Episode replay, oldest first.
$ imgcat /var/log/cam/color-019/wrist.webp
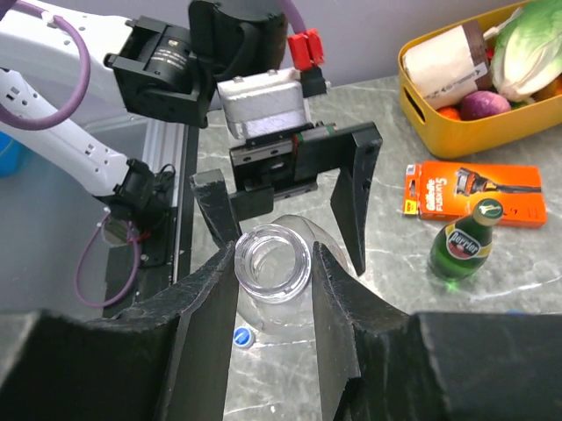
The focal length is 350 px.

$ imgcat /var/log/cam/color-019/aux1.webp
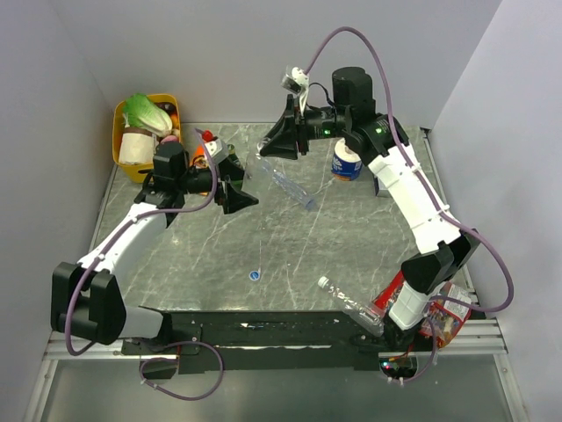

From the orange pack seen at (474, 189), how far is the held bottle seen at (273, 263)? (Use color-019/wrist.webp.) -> The distance of the orange pack seen at (474, 189) from the held bottle seen at (273, 263) is about 50.9 cm.
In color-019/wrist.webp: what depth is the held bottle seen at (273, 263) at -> The held bottle seen at (273, 263) lies at roughly 15.3 cm from the camera.
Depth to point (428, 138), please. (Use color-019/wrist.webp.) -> Along the camera's viewing axis, point (428, 138) is 58.9 cm out.
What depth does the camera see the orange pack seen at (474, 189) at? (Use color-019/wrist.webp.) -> The orange pack seen at (474, 189) lies at roughly 55.4 cm from the camera.
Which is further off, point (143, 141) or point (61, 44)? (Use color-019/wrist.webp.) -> For point (143, 141) versus point (61, 44), the deeper object is point (143, 141).
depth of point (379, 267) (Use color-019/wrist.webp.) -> Looking through the camera, point (379, 267) is about 54.4 cm away.
